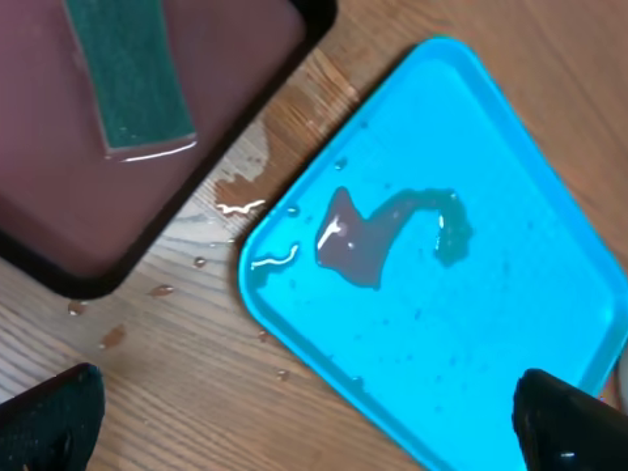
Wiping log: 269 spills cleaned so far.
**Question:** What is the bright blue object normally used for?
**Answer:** It is a tray, normally used for holding or carrying things.

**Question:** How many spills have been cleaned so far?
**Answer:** 269 spills

**Question:** Estimate depth: the spot at [575, 208]. Answer in meters.
**Answer:** 0.45 meters.

**Question:** which is deeper the spot at [149, 406] or the spot at [356, 326]
**Answer:** The spot at [356, 326].

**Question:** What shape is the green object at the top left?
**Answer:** A rectangular block

**Question:** Work out whether the spot at [496, 87] or the spot at [309, 429] is the more distant one.
**Answer:** The spot at [496, 87].

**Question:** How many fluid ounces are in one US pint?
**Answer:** There are 16 US fluid ounces in one US pint.

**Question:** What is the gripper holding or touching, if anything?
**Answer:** Nothing

**Question:** Is it the case that the green sponge at [131, 79] is closer to the camera than the spot at [518, 26]? (Y/N)
**Answer:** Y.

